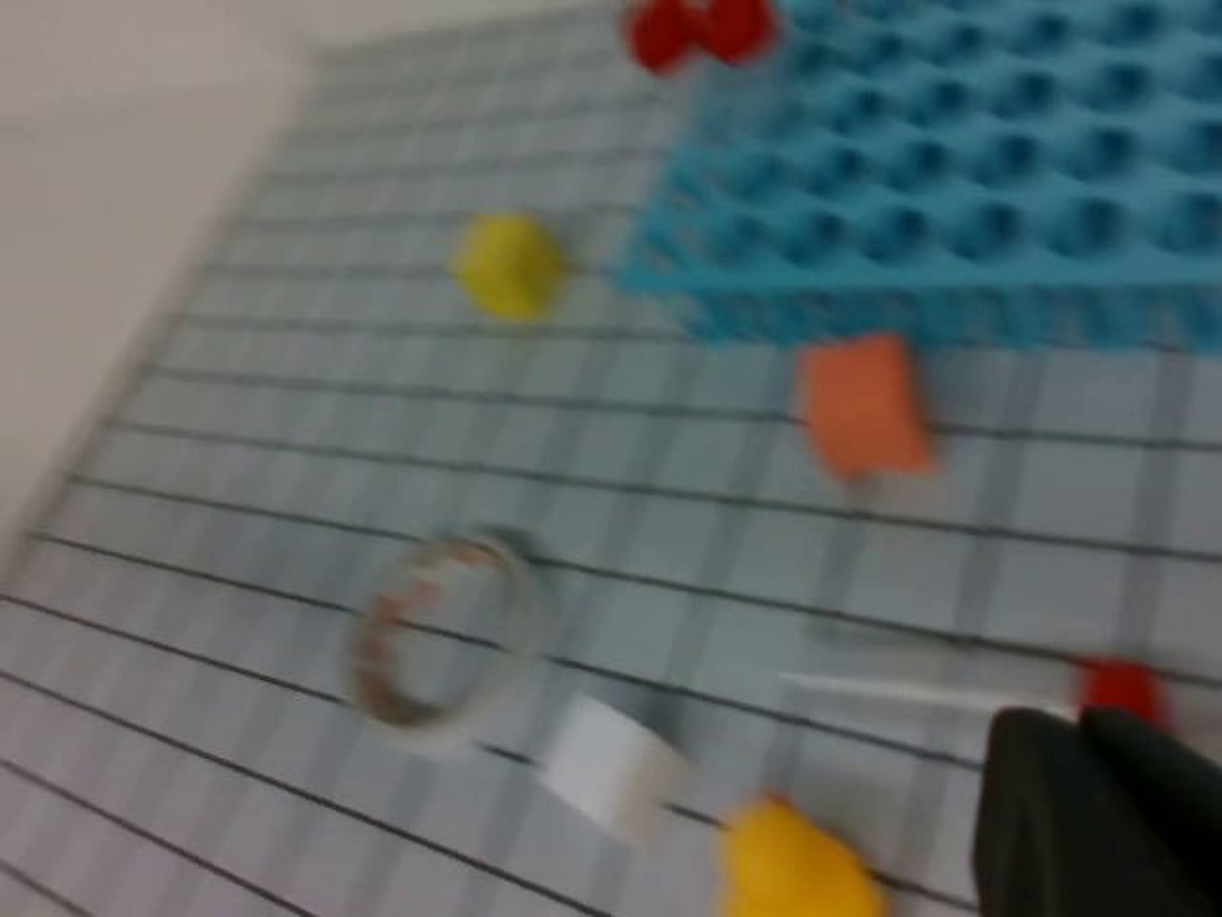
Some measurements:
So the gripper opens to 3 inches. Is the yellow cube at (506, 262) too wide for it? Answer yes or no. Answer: no
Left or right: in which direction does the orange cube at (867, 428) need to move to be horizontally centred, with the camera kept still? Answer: left
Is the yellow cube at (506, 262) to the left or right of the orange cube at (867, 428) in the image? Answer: left
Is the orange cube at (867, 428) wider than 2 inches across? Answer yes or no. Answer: no
